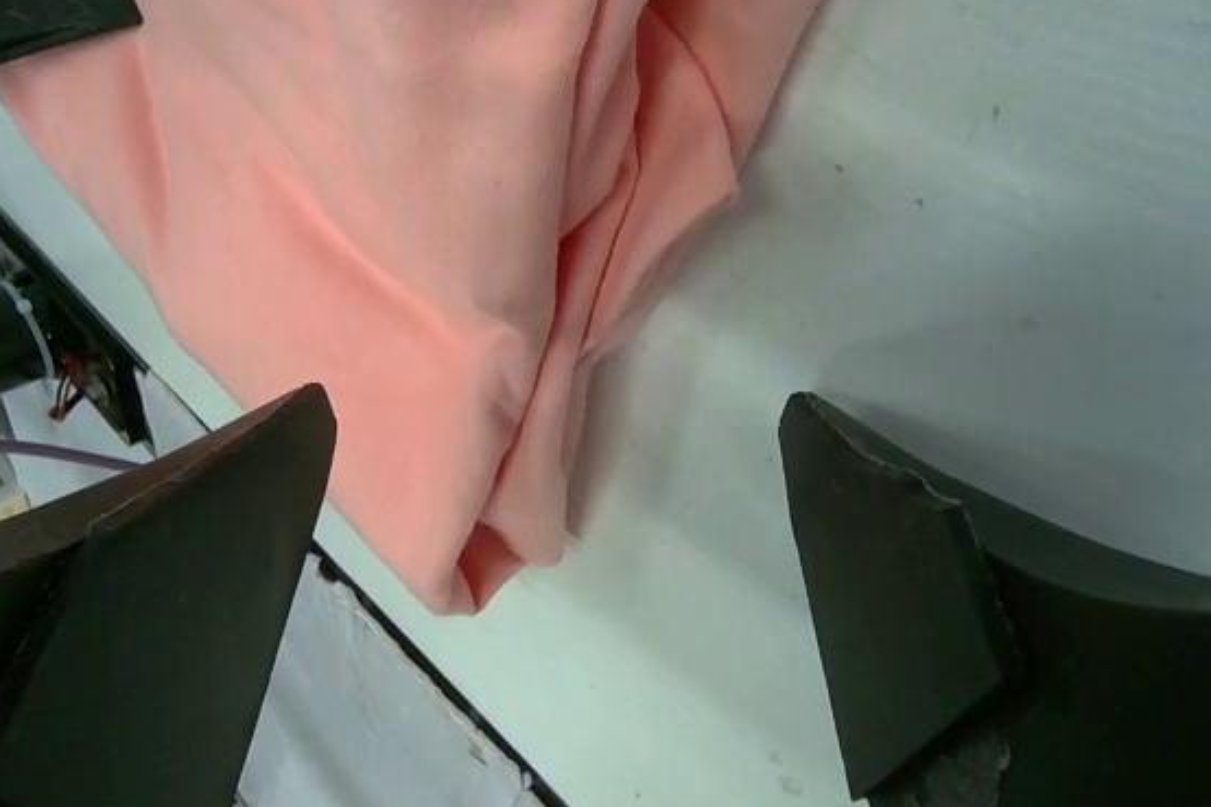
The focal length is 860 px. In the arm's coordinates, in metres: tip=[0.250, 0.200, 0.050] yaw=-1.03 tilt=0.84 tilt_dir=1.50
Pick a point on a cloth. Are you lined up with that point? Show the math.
Cloth: at (462, 51)
Where the gripper would land, going straight down: (683, 340)
Error right in the image: about -0.017 m
Error up in the image: about 0.059 m
Image right, in the arm's axes = (cos(yaw), sin(yaw)) = (cos(-1.03), sin(-1.03)) = (0.515, -0.857)
Image up, in the arm's axes = (-sin(yaw), cos(yaw)) = (0.857, 0.515)
Move = error right * image right + error up * image up = -0.017 * (0.515, -0.857) + 0.059 * (0.857, 0.515) = (0.042, 0.045) m
New position = tip + move = (0.250, 0.200) + (0.042, 0.045) = (0.292, 0.245) m
Distance to move = sqrt(0.042^2 + 0.045^2) = 0.062 m
Lined up (within 0.02 m)? 0.062 >= 0.02, so no
